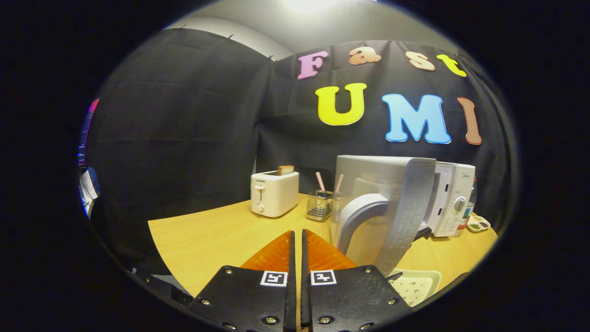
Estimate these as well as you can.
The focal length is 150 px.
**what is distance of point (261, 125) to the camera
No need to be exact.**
102 cm

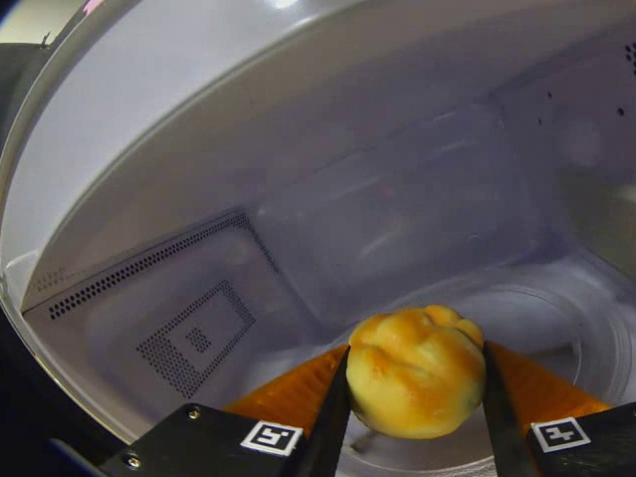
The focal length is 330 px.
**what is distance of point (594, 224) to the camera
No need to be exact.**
16 cm

